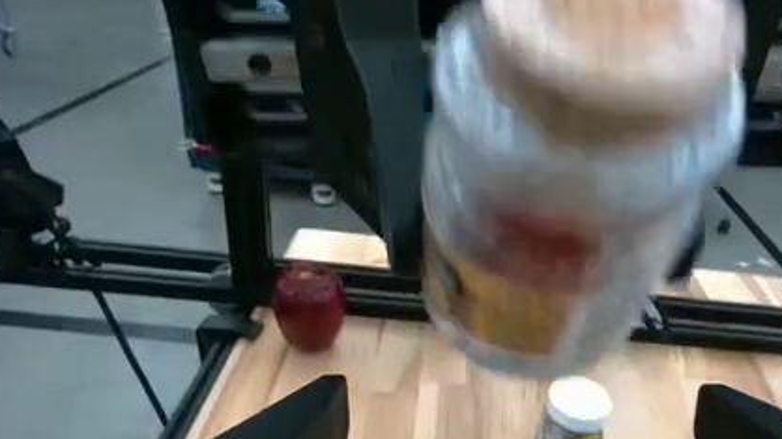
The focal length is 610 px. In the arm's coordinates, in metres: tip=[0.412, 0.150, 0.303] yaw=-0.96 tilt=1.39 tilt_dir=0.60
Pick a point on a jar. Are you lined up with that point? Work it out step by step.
Jar: at (588, 169)
Going straight down, the gripper lands at: (527, 405)
Gap right in the picture ~ -0.001 m
Gap up in the picture ~ -0.019 m (measured parallel to the ground, though from here the point appears above the landing spot)
Picture right, in the arm's axes = (cos(yaw), sin(yaw)) = (cos(-0.96), sin(-0.96)) = (0.574, -0.819)
Picture up, in the arm's axes = (-sin(yaw), cos(yaw)) = (0.819, 0.574)
Move = gap right * picture right + gap up * picture up = -0.001 * (0.574, -0.819) + (-0.019) * (0.819, 0.574) = (-0.016, -0.010) m
New position = tip + move = (0.412, 0.150) + (-0.016, -0.010) = (0.396, 0.140) m
Length of the move = sqrt((-0.016)**2 + (-0.010)**2) = 0.019 m
Lined up (within 0.02 m)? 0.019 < 0.02, so yes
